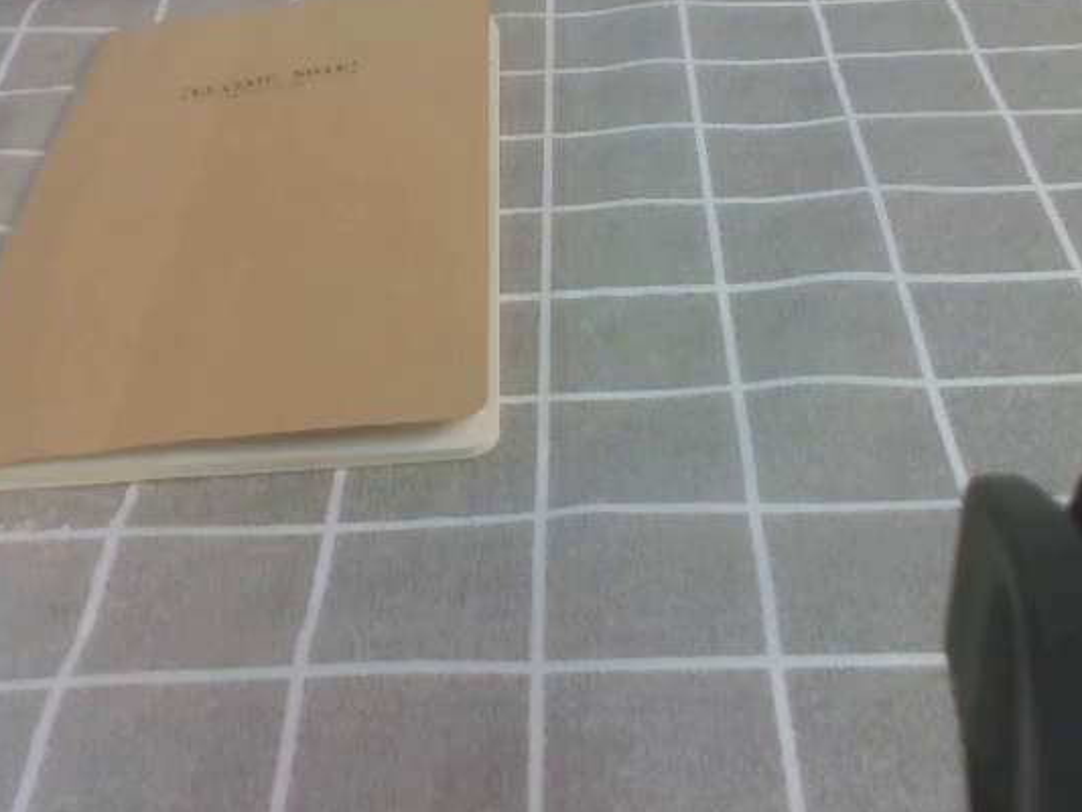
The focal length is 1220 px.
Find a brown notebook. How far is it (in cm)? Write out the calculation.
Pixel: (252, 230)
Opposite edges: (0, 253), (498, 218)
Size in pixels = √((498 - 0)² + (253 - 218)²) = 499 px
True size ≈ 14.4 cm
Depth = focal length · true size / size in pixels = 1220 · 14.4 / 499 = 35.2 cm
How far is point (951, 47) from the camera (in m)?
0.417
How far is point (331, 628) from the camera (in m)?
0.260
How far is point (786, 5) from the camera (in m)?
0.444
